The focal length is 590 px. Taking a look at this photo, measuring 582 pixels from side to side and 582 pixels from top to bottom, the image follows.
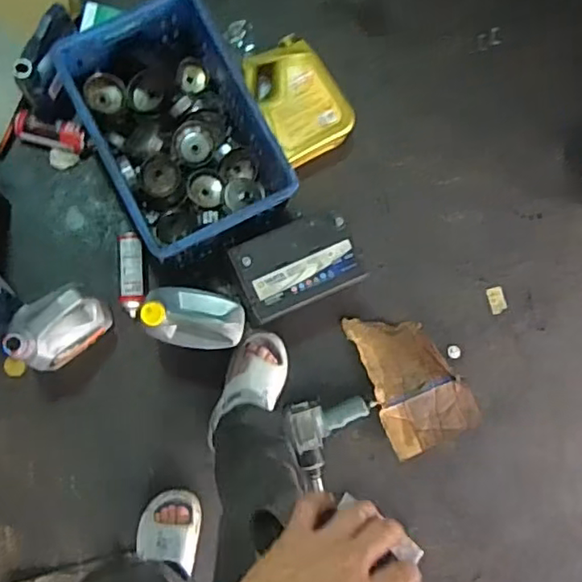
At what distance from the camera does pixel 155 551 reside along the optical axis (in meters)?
1.251

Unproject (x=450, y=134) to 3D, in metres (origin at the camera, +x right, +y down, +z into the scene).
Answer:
(0.394, -0.395, 1.522)

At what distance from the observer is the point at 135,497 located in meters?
1.326

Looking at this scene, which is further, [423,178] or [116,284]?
[423,178]

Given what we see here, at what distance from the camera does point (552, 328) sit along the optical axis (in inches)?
60.19

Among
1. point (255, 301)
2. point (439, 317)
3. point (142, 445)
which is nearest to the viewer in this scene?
point (255, 301)

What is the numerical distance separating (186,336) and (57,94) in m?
0.611

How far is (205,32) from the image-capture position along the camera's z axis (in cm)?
118.5

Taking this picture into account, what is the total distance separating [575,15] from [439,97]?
0.498 m

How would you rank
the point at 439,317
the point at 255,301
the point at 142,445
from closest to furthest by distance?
the point at 255,301
the point at 142,445
the point at 439,317

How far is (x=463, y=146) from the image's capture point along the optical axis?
60.20 inches

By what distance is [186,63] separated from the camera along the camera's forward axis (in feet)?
4.463

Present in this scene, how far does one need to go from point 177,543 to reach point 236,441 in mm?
344

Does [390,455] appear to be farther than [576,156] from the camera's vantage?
No

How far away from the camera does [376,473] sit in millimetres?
1391

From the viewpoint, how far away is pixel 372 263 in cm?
145.7

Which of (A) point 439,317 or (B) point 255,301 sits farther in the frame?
(A) point 439,317

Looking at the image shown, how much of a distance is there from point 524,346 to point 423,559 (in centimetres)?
55.7

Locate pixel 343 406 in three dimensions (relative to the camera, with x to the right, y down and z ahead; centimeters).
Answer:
(11.4, 26.3, 139.0)

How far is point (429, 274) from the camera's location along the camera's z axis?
1.486 metres

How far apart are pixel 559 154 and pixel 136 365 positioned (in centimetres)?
118.5

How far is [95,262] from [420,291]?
789mm

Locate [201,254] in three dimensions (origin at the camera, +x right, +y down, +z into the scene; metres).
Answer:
(-0.210, -0.085, 1.345)
